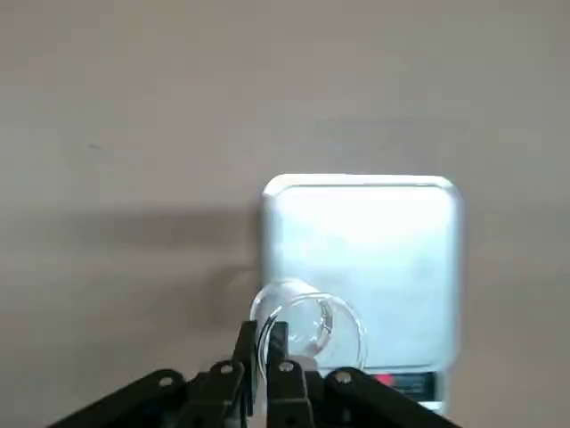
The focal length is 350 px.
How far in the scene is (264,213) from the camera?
0.850ft

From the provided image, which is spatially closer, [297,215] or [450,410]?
[297,215]

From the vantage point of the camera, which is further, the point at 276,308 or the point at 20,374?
the point at 20,374

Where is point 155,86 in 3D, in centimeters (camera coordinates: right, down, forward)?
(-10.2, -10.1, 26.8)

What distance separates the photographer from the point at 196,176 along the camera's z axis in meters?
0.275

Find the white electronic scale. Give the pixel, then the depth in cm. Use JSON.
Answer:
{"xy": [374, 242], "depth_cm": 25.6}

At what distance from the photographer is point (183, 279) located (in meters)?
0.280

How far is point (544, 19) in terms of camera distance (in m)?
0.280

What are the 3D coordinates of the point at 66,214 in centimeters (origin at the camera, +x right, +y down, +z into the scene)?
(-17.4, -0.1, 27.1)

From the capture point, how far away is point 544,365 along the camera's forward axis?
0.990ft

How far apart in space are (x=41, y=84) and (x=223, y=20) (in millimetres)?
148

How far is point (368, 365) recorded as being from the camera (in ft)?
0.868

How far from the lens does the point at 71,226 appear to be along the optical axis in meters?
0.272

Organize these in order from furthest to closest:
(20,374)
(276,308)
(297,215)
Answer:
(20,374) > (297,215) > (276,308)

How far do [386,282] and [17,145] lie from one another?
302mm

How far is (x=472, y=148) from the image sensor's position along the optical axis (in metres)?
0.285

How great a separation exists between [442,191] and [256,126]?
15.1cm

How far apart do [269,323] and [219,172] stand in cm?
14.9

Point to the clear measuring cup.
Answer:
(307, 319)
